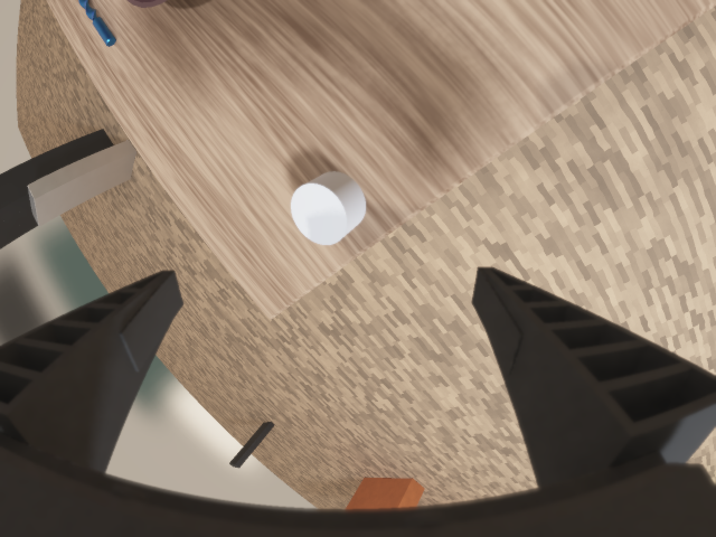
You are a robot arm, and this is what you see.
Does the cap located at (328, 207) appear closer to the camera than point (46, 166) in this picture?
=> Yes
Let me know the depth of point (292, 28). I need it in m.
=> 0.129
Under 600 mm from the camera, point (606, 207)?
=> No
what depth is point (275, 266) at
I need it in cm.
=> 21.4
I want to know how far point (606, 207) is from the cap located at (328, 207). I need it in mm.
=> 1054
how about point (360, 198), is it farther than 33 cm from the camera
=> No
